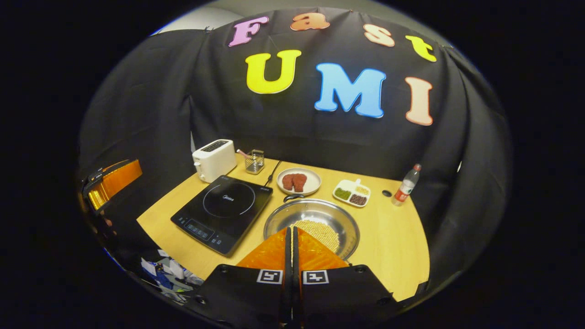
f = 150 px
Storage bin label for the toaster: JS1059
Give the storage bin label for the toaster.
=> JS1059
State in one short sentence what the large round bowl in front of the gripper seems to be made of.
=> It seems to be made of shiny metal, probably stainless steel.
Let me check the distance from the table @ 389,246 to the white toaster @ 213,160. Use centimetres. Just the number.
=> 80.1
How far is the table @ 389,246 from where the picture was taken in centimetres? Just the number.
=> 34.1
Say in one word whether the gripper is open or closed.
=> Closed
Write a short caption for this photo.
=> Robot gripper over a tabletop cooking setup
